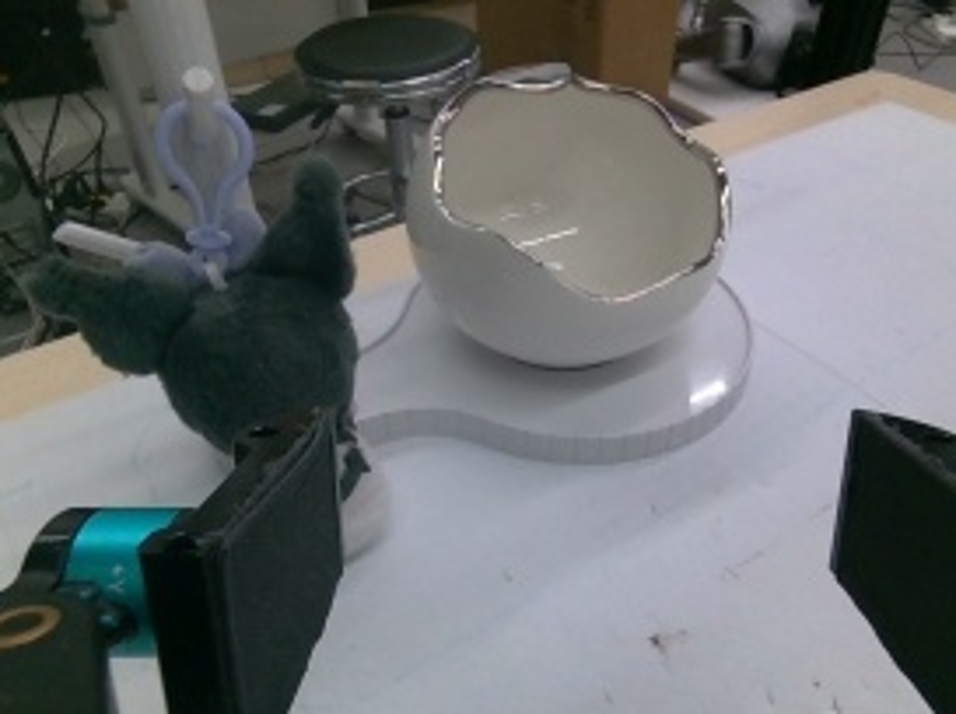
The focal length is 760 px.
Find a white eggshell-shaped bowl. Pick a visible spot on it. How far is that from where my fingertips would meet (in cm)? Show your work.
Where the fingertips would meet: pixel (579, 470), depth ≈ 11.4 cm
White eggshell-shaped bowl: pixel (569, 225), depth ≈ 36.5 cm
Ahead = object depth - fingertip depth = 36.5 - 11.4 = 25.1 cm
Right of the fingertips ≈ 1.6 cm
Down from the fingertips ≈ -10.1 cm
Straight-line distance = √(ahead² + right² + down²) = √(25.1² + 1.6² + (-10.1)²) = 27.1 cm
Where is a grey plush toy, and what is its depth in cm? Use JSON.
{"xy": [232, 344], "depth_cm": 22.3}
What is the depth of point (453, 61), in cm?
125.3
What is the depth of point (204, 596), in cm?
6.8
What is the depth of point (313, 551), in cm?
8.9
